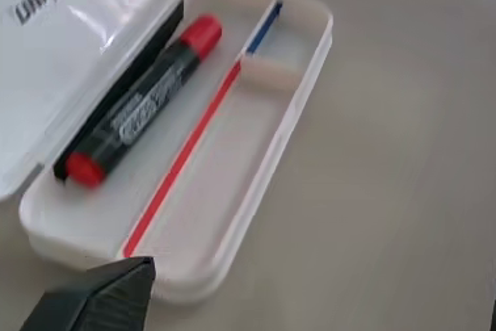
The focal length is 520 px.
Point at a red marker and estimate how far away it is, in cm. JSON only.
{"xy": [100, 151], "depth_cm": 22.0}
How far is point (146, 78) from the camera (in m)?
0.243
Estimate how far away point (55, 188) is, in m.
0.222
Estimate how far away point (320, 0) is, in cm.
32.1
